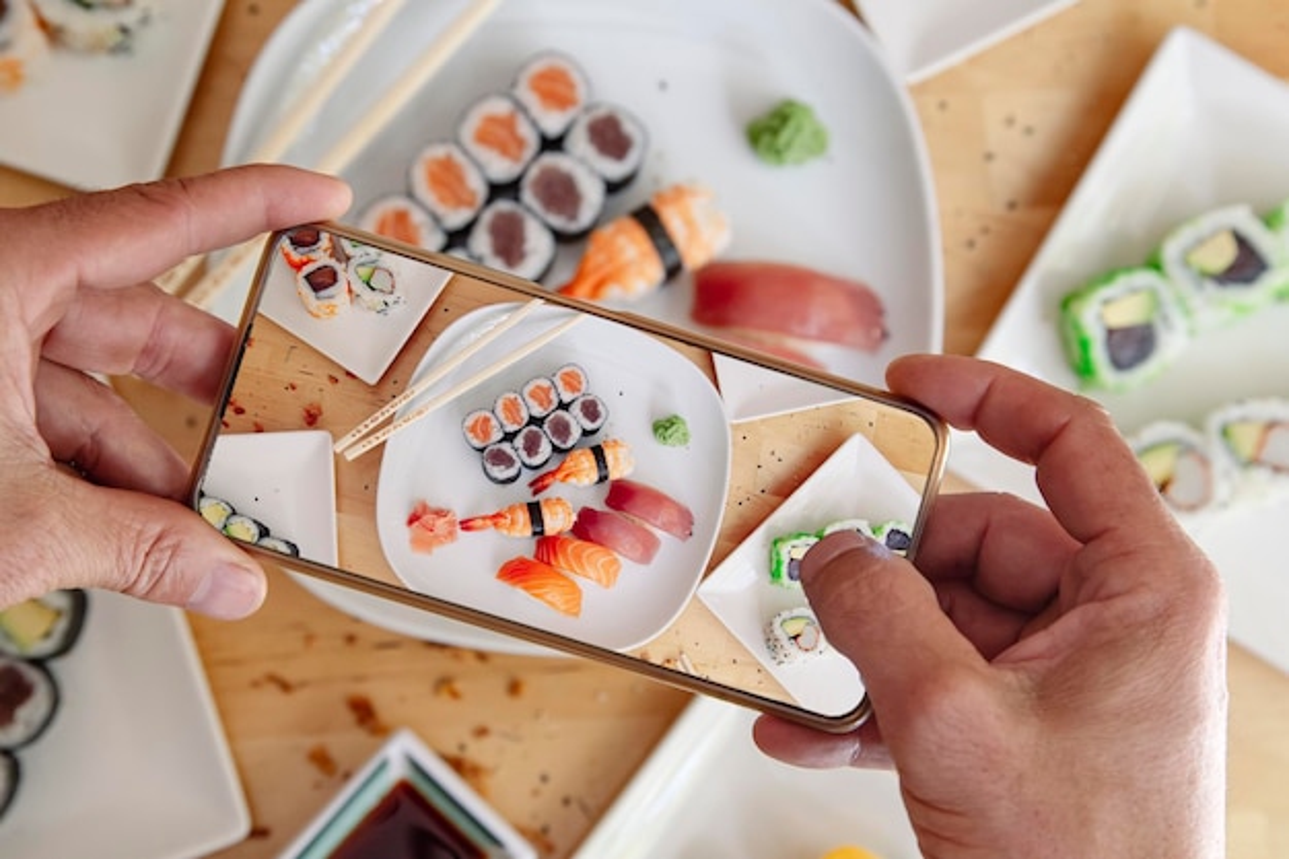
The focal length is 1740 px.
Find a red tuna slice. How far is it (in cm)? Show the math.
Position in the image: (789, 303)
Opposite edges: (694, 287), (884, 320)
Apparent size = √((884 - 694)² + (320 - 287)²) = 193 px
Physical size ≈ 6.3 cm
Depth = focal length · physical size / apparent size = 1740 · 6.3 / 193 = 56.8 cm
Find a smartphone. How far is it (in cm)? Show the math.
Position in the image: (556, 466)
Opposite edges: (229, 373), (915, 553)
Apparent size = √((915 - 229)² + (553 - 373)²) = 709 px
Physical size ≈ 17.3 cm
Depth = focal length · physical size / apparent size = 1740 · 17.3 / 709 = 42.5 cm
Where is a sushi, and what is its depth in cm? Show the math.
Position in the image: (651, 246)
Opposite edges: (563, 293), (717, 209)
Apparent size = √((717 - 563)² + (293 - 209)²) = 175 px
Physical size ≈ 5.7 cm
Depth = focal length · physical size / apparent size = 1740 · 5.7 / 175 = 56.7 cm
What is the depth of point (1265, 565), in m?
0.564
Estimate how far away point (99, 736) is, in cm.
54.1
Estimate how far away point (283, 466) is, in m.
0.419
